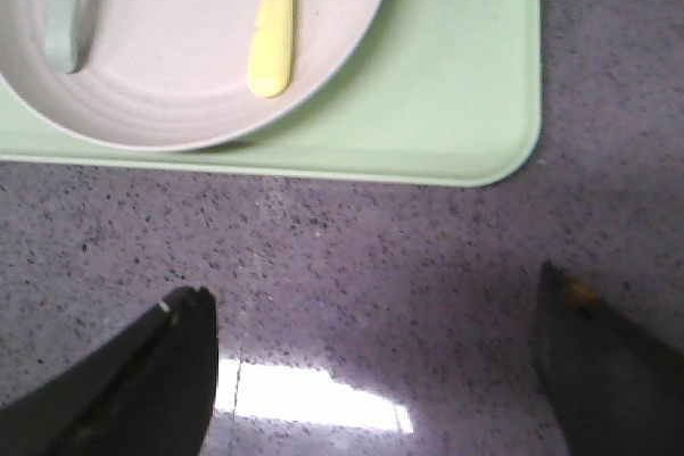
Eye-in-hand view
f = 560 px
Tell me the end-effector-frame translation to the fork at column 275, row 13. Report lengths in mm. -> 49 mm left, 44 mm up and 209 mm forward, gripper frame.
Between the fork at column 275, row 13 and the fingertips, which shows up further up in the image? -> In the image, the fork at column 275, row 13 appears further up.
